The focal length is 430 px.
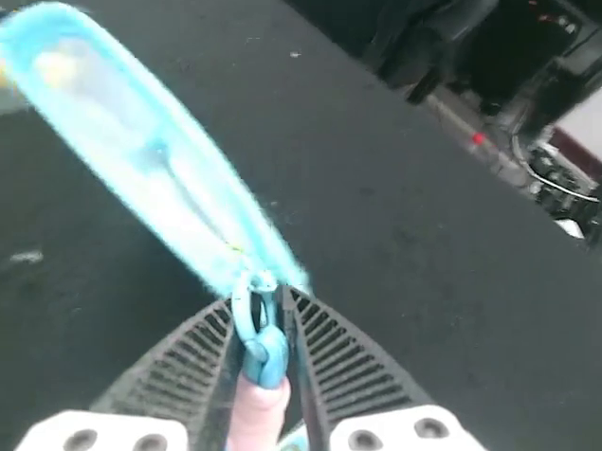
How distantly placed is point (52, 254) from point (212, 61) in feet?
0.72

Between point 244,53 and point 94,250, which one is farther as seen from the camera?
point 244,53

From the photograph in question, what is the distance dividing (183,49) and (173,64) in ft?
0.07

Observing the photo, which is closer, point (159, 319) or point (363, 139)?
point (159, 319)

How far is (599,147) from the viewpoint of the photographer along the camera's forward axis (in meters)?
1.75

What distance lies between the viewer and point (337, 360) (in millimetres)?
96

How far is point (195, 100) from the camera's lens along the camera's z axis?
374 millimetres

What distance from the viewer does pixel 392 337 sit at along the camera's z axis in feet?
1.10

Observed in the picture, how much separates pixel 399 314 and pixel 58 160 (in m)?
0.28

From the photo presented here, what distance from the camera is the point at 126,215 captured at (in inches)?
12.46

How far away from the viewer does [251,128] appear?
0.38 m

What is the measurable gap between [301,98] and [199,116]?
0.10 meters

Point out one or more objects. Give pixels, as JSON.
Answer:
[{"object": "pouch", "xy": [140, 139]}]

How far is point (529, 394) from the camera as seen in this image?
1.131ft

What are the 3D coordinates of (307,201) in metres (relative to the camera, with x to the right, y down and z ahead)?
(0.006, -0.020, 0.363)

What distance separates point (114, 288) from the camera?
0.29m

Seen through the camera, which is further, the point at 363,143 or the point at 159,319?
the point at 363,143

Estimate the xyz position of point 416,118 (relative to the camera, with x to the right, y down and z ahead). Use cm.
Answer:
(11.6, -10.7, 43.4)
